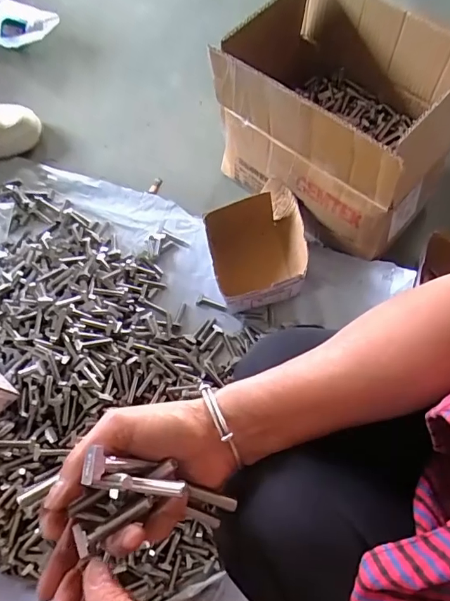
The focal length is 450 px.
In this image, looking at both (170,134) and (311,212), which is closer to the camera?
(311,212)

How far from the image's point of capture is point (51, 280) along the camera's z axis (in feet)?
2.545

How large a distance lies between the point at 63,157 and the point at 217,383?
637mm

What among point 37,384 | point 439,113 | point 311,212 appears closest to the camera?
point 439,113

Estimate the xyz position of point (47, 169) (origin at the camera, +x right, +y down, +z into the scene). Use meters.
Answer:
(-0.355, -0.259, 0.960)

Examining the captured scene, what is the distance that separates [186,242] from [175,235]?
2.5 cm

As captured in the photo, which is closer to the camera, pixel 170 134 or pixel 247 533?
pixel 247 533

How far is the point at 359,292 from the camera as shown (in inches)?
30.37

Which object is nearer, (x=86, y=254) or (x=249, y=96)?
(x=249, y=96)

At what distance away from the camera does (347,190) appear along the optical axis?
2.202 feet

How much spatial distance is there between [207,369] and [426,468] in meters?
0.420

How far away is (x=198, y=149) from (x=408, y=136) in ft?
1.714

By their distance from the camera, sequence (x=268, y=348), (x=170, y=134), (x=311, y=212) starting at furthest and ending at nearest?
(x=170, y=134)
(x=311, y=212)
(x=268, y=348)

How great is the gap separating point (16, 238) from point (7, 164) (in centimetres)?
18.8

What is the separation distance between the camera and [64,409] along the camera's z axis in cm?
65.3

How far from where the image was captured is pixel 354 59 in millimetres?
834

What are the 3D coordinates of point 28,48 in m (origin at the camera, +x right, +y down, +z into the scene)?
(-0.436, -0.559, 1.095)

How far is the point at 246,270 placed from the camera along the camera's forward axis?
33.33 inches

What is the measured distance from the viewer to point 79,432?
64.7 centimetres

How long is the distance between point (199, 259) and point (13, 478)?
46.4 cm

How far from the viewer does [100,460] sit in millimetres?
258

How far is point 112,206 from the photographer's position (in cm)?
91.3

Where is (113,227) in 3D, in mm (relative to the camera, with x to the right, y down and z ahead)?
(-210, -136, 891)
